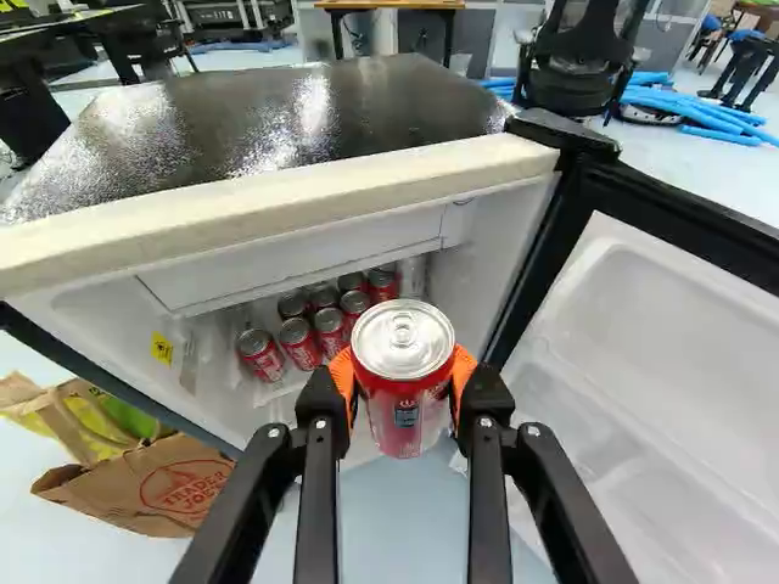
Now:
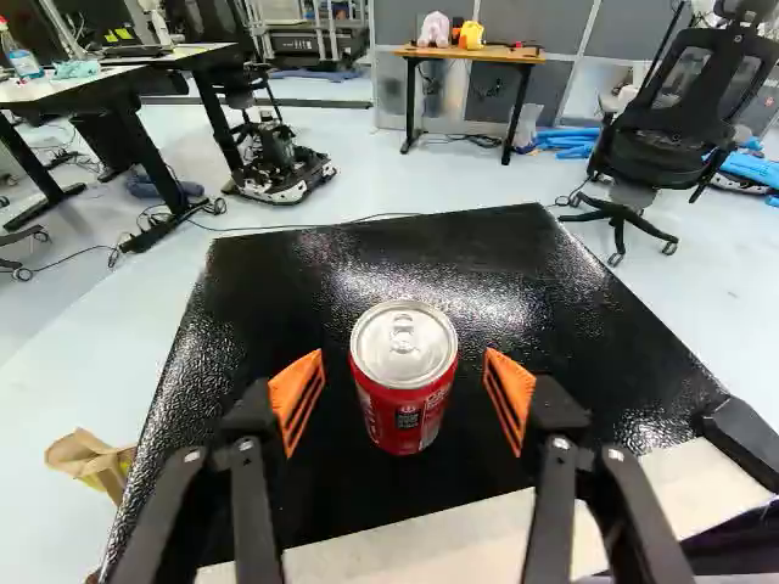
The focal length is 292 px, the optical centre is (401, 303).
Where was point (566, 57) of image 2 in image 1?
[488, 5]
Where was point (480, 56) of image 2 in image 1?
[403, 4]
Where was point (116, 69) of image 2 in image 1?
[13, 35]
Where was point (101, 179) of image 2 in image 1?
[15, 168]
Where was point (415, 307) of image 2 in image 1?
moved
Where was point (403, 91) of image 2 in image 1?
[331, 49]
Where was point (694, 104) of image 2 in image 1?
[593, 23]
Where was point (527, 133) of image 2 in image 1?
hidden
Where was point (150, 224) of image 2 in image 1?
hidden
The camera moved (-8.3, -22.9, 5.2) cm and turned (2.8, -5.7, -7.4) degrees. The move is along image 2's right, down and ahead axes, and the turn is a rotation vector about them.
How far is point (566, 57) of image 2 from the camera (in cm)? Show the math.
In image 1: (488, 5)
Lens distortion: too large to triangulate
Depth by eye ≈ 227.4 cm
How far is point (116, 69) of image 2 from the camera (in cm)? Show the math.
In image 1: (13, 35)
Lens distortion: too large to triangulate
Depth by eye ≈ 116.3 cm
